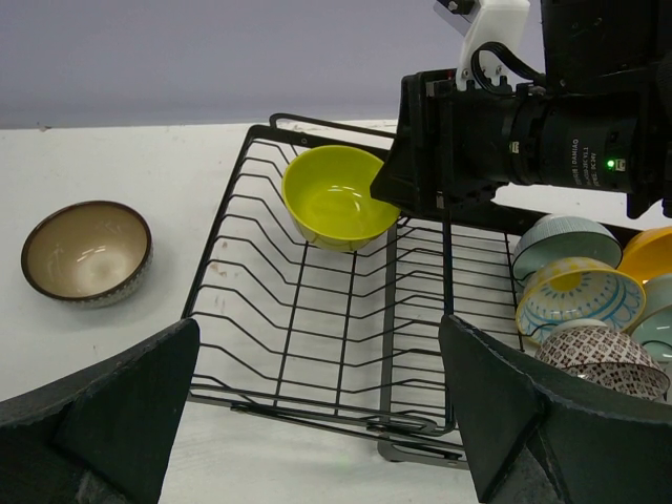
the surface at (x=147, y=134) z distance from camera - 0.548 m
the dark brown striped bowl at (x=86, y=252) distance from lens - 0.424 m
distance camera to the surface at (x=338, y=276) - 0.476 m
